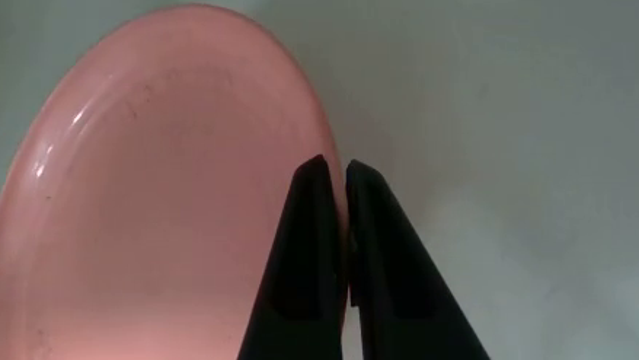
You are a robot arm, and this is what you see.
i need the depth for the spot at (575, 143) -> About 16.5 cm.
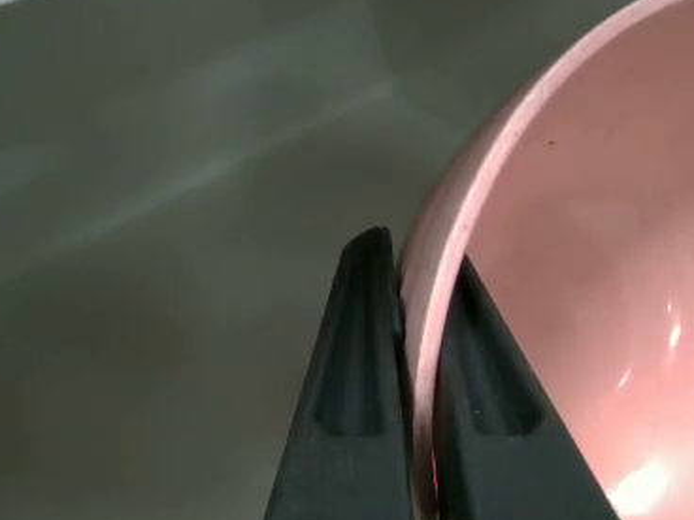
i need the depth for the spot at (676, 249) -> About 15.7 cm.
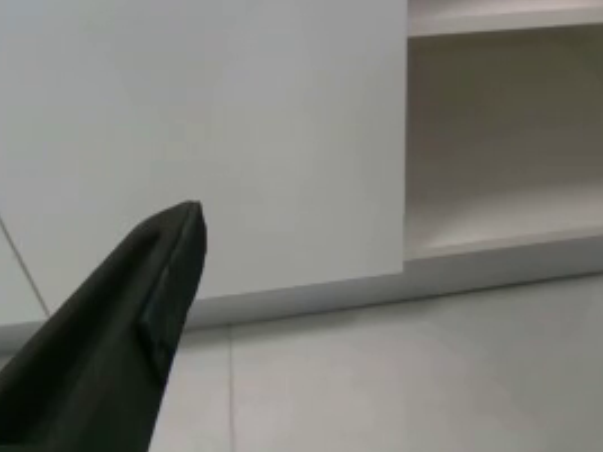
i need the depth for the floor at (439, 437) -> About 73.0 cm.
